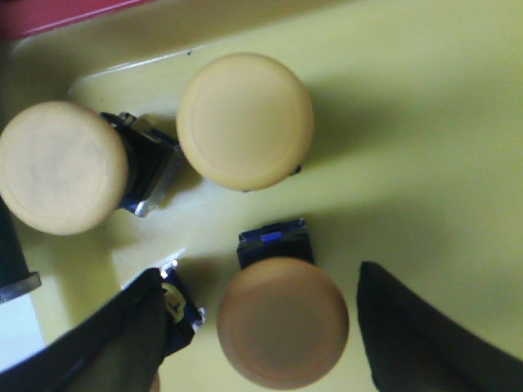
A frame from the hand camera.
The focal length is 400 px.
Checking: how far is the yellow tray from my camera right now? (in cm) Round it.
19

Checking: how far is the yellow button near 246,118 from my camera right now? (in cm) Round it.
11

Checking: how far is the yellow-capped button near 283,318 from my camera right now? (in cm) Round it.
12

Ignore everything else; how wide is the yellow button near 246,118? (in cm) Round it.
4

